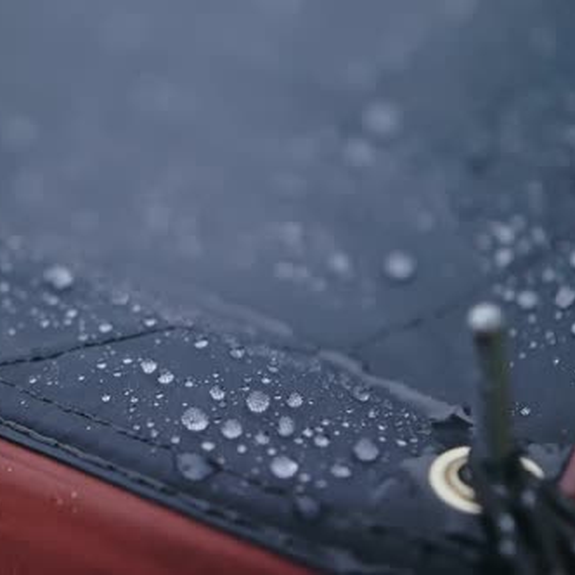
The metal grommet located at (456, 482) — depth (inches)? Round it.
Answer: 8 in
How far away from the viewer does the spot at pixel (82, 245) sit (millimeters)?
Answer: 276 mm
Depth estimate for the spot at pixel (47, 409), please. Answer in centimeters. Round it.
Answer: 23 cm
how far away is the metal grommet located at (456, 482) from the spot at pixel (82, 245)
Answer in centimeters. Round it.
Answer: 11 cm
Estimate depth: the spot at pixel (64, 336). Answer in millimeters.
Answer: 249 mm
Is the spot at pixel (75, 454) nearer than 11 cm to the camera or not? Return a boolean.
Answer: false
